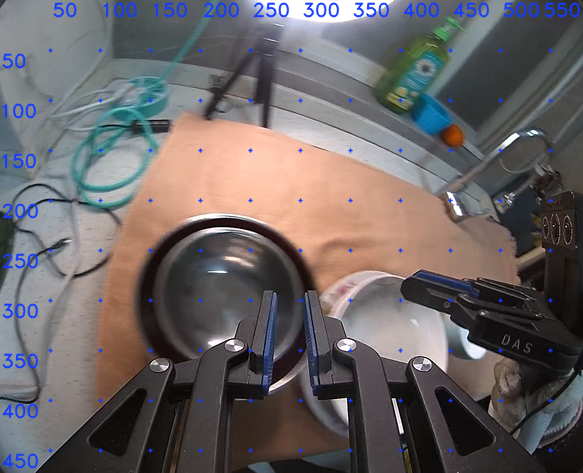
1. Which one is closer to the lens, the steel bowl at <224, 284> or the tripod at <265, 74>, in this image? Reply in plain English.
Between the steel bowl at <224, 284> and the tripod at <265, 74>, the one more in the foreground is the steel bowl.
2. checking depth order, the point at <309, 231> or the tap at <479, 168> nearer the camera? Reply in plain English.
Between the point at <309, 231> and the tap at <479, 168>, the one that comes first in depth is the point at <309, 231>.
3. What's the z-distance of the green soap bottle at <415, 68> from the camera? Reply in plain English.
The green soap bottle at <415, 68> has a depth from the camera of 14.4 inches.
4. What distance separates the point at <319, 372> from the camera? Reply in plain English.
The distance between the lens and the point at <319, 372> is 2.7 inches.
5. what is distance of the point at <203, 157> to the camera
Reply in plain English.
Seen from the camera, the point at <203, 157> lies at a depth of 11.5 inches.
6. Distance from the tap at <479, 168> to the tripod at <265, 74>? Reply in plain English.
The distance separating the tripod at <265, 74> and the tap at <479, 168> is roughly 17.4 inches.
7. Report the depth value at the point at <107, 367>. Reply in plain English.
The point at <107, 367> lies at roughly 6.0 inches from the camera.
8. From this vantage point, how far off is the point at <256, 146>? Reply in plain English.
As far as I can tell, the point at <256, 146> is 13.2 inches from the camera.
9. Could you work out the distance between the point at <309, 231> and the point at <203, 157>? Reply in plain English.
The actual distance between the point at <309, 231> and the point at <203, 157> is close to 6.6 inches.
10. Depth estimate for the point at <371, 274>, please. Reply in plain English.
Along the camera's viewing axis, the point at <371, 274> is 10.9 inches out.
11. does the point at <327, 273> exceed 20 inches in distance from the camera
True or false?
false
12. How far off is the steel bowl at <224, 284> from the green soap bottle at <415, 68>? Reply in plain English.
The actual distance between the green soap bottle at <415, 68> and the steel bowl at <224, 284> is close to 20.4 inches.
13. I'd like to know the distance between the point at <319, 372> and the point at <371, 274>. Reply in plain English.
The distance of the point at <319, 372> from the point at <371, 274> is about 8.8 inches.
